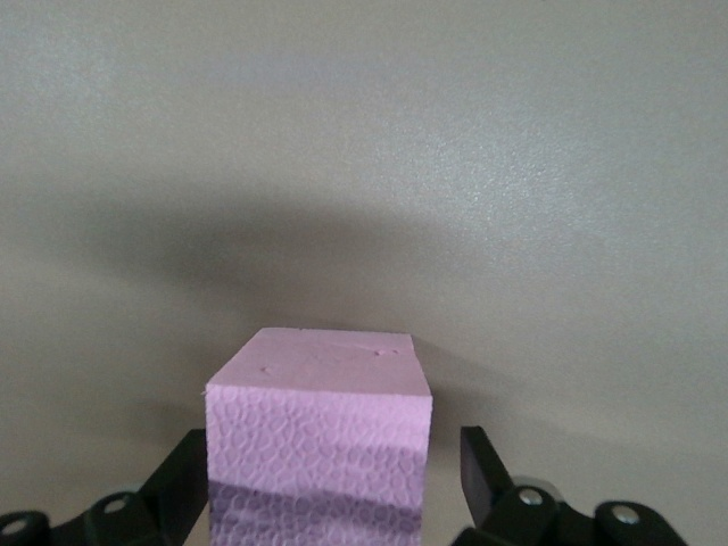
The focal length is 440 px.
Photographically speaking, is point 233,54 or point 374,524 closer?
point 374,524

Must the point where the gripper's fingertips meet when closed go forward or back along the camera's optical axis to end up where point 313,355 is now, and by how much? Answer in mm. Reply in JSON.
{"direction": "back", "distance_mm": 25}

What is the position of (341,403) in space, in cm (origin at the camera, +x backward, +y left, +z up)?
(-11.0, 0.6, -3.2)

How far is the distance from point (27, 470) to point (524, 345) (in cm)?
21.1

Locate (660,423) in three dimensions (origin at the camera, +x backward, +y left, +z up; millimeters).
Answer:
(-173, -116, -59)

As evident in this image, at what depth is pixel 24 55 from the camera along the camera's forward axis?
159 millimetres

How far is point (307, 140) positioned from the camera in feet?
0.528

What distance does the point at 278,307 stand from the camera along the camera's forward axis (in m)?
0.170

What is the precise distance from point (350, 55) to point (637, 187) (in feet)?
0.376

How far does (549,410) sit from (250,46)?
7.00 inches

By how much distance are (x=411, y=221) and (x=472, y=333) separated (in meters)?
0.049

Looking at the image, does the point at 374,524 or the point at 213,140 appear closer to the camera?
the point at 374,524

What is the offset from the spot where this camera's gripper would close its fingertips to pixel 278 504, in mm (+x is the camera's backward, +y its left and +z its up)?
(51, 12, 1)

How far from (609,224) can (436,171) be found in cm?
6.7

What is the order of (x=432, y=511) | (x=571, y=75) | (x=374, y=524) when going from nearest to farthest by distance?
(x=374, y=524) < (x=571, y=75) < (x=432, y=511)

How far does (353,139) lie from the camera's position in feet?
0.526

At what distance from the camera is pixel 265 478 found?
0.112m

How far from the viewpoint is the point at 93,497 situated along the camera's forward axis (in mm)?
184

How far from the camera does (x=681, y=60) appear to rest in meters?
0.154

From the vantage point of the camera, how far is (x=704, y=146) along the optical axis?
157mm

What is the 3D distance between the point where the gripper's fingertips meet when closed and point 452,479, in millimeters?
53

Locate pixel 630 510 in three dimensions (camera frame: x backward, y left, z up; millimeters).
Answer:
(-96, -58, -52)

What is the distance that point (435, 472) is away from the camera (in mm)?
178

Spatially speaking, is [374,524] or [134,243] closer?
[374,524]

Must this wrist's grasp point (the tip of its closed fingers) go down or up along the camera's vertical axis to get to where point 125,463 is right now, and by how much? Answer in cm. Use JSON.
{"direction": "down", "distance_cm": 1.9}

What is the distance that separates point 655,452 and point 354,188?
159 mm

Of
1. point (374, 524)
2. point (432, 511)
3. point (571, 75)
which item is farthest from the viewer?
point (432, 511)
